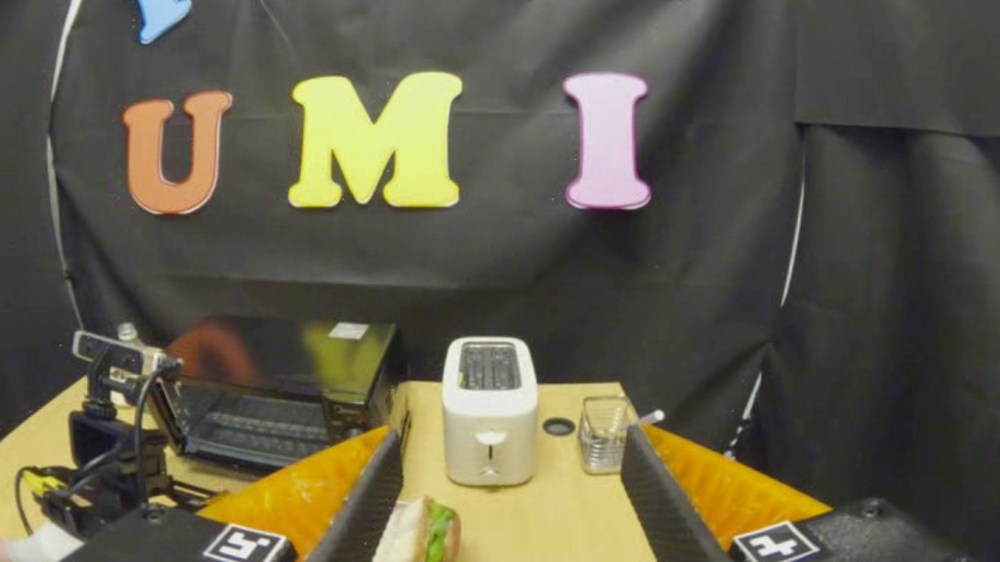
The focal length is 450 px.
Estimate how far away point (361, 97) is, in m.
0.812
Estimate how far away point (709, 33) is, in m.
0.740
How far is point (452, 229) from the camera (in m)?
0.855
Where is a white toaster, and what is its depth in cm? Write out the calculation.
Location: (486, 378)
Edges: (443, 411), (537, 411)
Apparent size = 537 - 443 = 94 px
Physical size: about 10.9 cm
Depth = focal length * physical size / apparent size = 450 * 10.9 / 94 = 52.2 cm
